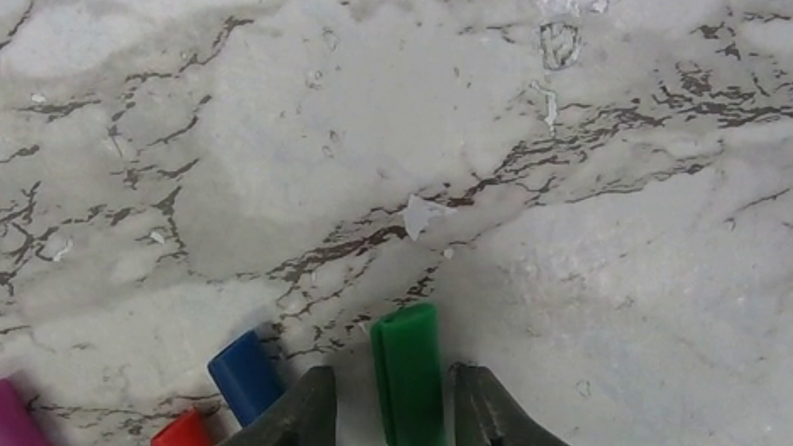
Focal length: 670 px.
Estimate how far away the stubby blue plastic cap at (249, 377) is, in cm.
14.4
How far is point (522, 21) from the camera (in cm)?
12.8
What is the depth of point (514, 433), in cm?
10.1
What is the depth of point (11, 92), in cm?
13.2
